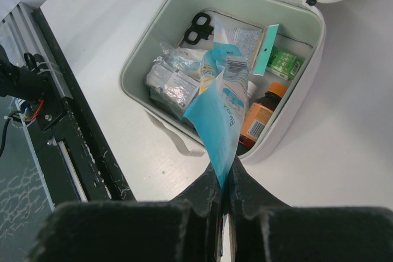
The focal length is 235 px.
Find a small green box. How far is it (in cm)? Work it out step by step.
Pixel: (283, 62)
Edges: (278, 75), (288, 52)
Apparent size = sqrt((288 - 278)**2 + (75 - 52)**2) = 25 px
Real size ~ 3.7 cm
Distance = focal length * real size / apparent size = 235 * 3.7 / 25 = 34.8 cm
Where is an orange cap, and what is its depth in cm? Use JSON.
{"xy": [277, 89], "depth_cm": 32.5}
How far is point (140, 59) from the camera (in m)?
0.374
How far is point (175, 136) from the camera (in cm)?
40.5
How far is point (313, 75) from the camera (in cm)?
32.1
